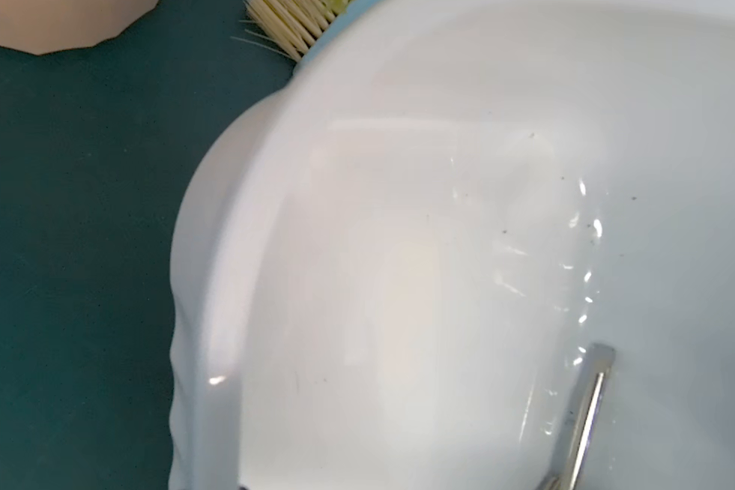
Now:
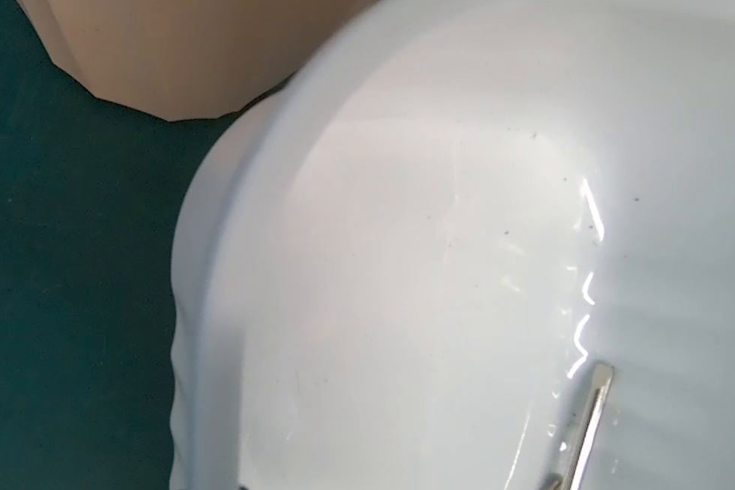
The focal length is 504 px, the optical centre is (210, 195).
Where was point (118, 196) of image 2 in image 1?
out of view
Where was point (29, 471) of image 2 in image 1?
out of view
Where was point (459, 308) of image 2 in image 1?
[320, 193]
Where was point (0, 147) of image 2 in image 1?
out of view
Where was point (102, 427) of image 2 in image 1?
out of view
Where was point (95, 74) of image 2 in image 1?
out of view
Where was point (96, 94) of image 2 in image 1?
out of view
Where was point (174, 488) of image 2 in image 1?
on the gripper
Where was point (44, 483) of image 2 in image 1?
out of view
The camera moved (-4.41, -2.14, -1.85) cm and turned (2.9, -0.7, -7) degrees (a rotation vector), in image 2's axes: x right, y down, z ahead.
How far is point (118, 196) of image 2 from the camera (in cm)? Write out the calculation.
Same point in image 1: out of view, so can't triangulate
Depth by eye ≈ 22.3 cm
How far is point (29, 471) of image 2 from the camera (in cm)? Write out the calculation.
Same point in image 1: out of view, so can't triangulate
Depth by eye ≈ 18.9 cm
